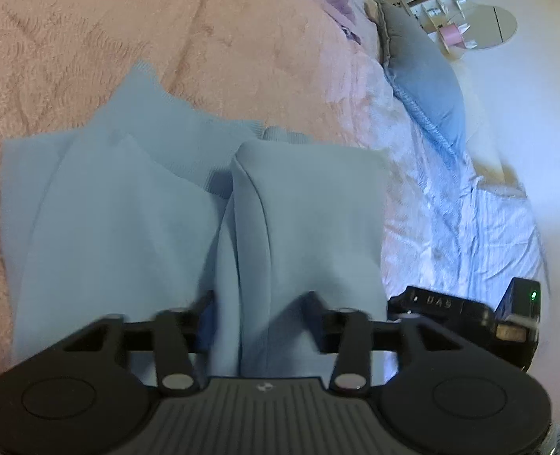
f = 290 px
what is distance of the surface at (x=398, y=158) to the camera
48.8 centimeters
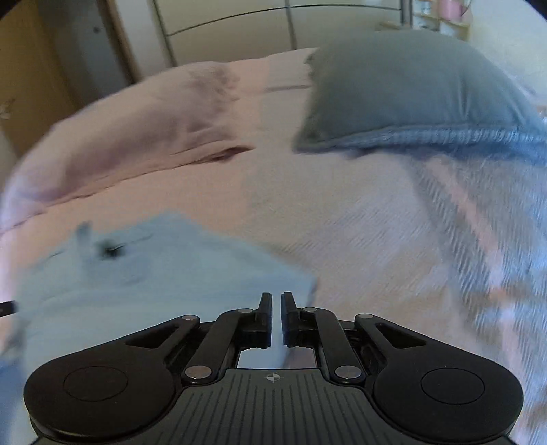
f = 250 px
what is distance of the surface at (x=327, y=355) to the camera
6.4 centimeters
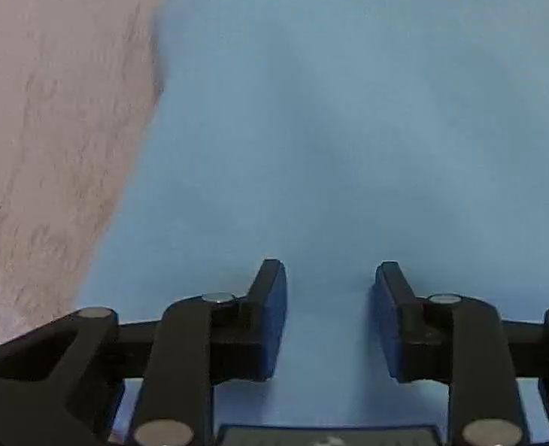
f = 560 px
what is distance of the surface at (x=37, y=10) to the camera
26.9 centimeters
